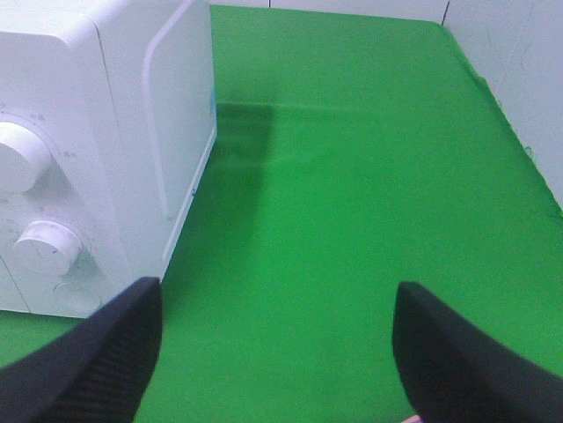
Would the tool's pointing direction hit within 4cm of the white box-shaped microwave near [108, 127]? no
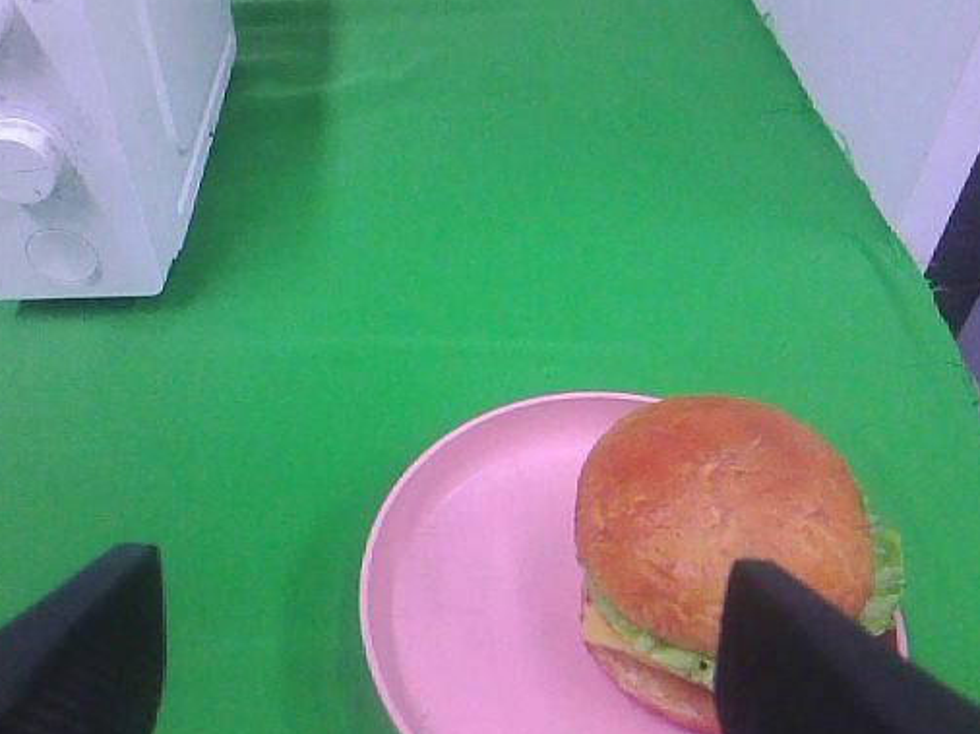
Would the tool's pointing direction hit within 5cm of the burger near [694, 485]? no
